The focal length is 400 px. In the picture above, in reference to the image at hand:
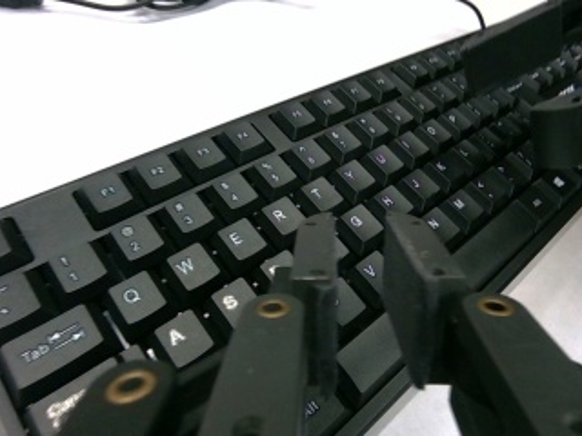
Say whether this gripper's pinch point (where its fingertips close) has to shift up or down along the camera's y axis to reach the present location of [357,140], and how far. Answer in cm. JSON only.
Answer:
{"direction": "up", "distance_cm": 4.3}

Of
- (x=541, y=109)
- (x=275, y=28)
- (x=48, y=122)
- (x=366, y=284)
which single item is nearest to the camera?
(x=541, y=109)

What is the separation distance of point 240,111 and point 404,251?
0.150 meters

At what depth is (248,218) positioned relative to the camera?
0.152 metres

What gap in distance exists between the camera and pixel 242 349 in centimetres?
6.2

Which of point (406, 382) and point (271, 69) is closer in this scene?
point (406, 382)

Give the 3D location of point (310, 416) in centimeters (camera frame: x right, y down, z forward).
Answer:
(0.6, 5.6, 11.1)

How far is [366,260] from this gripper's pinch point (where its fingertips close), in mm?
34

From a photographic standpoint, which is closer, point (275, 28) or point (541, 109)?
point (541, 109)

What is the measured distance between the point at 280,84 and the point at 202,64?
4.5 cm

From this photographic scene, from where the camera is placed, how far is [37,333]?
117 mm

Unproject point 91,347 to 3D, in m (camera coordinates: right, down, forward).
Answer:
(-0.056, 0.037, 0.116)

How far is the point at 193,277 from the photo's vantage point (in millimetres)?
131

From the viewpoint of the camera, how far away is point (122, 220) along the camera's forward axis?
0.144 metres

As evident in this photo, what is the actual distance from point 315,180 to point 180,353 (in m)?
0.081

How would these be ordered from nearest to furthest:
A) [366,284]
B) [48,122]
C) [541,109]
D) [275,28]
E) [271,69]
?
[541,109], [366,284], [48,122], [271,69], [275,28]

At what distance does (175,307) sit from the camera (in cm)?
12.8

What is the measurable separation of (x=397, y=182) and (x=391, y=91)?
62 mm

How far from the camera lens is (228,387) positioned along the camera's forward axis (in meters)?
0.055

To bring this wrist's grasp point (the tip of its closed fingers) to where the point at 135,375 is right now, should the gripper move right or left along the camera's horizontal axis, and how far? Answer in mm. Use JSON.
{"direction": "left", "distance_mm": 43}

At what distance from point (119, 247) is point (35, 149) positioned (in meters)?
0.080

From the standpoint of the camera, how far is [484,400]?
5.9 cm

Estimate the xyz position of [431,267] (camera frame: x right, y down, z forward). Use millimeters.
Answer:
(28, 10, 76)

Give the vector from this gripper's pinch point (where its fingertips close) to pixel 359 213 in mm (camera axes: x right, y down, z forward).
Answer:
(7, -9, 43)

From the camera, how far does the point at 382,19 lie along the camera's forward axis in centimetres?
29.2

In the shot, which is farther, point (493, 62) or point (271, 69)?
point (271, 69)

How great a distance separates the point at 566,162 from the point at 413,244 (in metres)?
0.071
